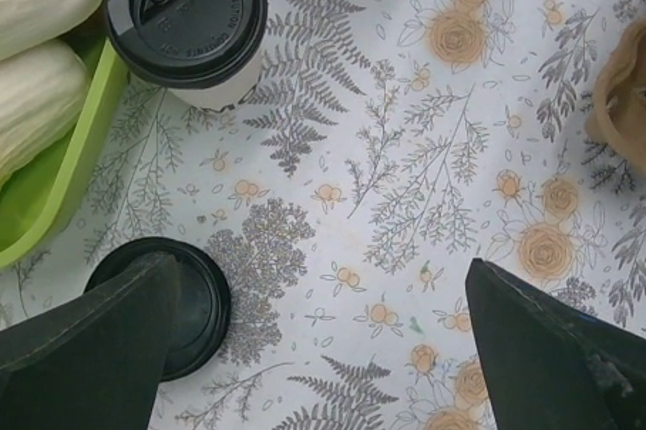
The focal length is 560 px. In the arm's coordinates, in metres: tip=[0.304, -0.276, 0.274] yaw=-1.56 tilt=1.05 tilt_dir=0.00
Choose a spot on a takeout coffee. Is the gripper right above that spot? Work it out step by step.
Takeout coffee: pixel (185, 7)
Going straight down, the gripper lands at: (318, 289)
Offset right in the picture ≈ -0.073 m
Offset up in the picture ≈ 0.147 m
Picture right, in the arm's axes = (cos(yaw), sin(yaw)) = (cos(-1.56), sin(-1.56)) = (0.011, -1.000)
Picture up, in the arm's axes = (-sin(yaw), cos(yaw)) = (1.000, 0.011)
Move = offset right × picture right + offset up × picture up = -0.073 × (0.011, -1.000) + 0.147 × (1.000, 0.011) = (0.146, 0.075) m
Goal = tip + move = (0.304, -0.276) + (0.146, 0.075) = (0.450, -0.201) m
Length of the move = √(0.146² + 0.075²) = 0.164 m
Lined up (within 0.02 m)? 0.164 ≥ 0.02, so no
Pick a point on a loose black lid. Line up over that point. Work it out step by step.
Loose black lid: pixel (198, 305)
Going straight down, the gripper lands at: (318, 289)
Offset right in the picture ≈ -0.077 m
Offset up in the picture ≈ -0.011 m
Picture right, in the arm's axes = (cos(yaw), sin(yaw)) = (cos(-1.56), sin(-1.56)) = (0.011, -1.000)
Picture up, in the arm's axes = (-sin(yaw), cos(yaw)) = (1.000, 0.011)
Move = offset right × picture right + offset up × picture up = -0.077 × (0.011, -1.000) + (-0.011) × (1.000, 0.011) = (-0.012, 0.077) m
Goal = tip + move = (0.304, -0.276) + (-0.012, 0.077) = (0.292, -0.199) m
Length of the move = √((-0.012)² + 0.077²) = 0.078 m
Lined up to begin with (within 0.02 m)? 0.078 ≥ 0.02, so no
